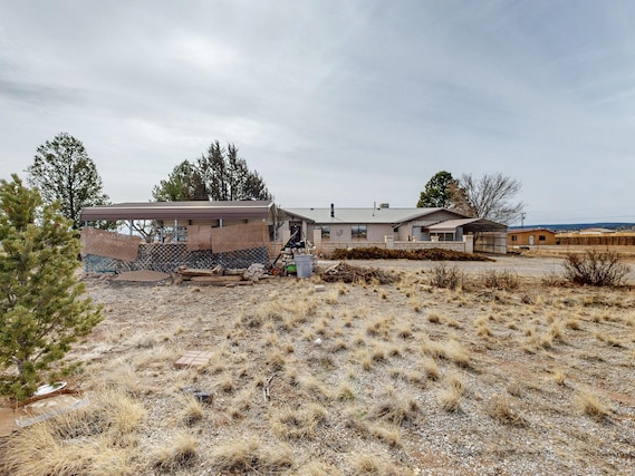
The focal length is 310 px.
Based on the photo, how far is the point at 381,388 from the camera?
3.90m

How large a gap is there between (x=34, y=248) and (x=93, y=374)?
2046 millimetres

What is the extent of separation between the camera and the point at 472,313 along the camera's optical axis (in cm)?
742

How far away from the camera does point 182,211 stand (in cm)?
1423

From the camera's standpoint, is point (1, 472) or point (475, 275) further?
point (475, 275)

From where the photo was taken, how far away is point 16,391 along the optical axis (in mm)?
3073

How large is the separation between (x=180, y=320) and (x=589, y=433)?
23.5 ft

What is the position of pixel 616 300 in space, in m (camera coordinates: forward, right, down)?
(8.28, 8.22, 1.72)

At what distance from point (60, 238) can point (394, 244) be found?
2119cm

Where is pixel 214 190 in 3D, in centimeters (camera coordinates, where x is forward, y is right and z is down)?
(2845, -927, -433)

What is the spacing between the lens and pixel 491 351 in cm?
512

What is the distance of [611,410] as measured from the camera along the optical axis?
334cm

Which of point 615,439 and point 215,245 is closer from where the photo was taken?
point 615,439

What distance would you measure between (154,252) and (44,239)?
33.9 ft

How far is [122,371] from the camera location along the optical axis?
4.31m

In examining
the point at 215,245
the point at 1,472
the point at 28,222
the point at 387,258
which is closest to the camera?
the point at 1,472

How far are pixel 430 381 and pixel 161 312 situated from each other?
6627mm

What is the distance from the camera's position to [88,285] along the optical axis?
11561 mm

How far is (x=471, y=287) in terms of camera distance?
1045 centimetres

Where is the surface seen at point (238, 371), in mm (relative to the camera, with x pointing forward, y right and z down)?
(4446, -1119, 1908)

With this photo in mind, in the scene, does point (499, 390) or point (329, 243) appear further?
point (329, 243)

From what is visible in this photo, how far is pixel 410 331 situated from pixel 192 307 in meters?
5.74

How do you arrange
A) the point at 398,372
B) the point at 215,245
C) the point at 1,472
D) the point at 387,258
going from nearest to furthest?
1. the point at 1,472
2. the point at 398,372
3. the point at 215,245
4. the point at 387,258
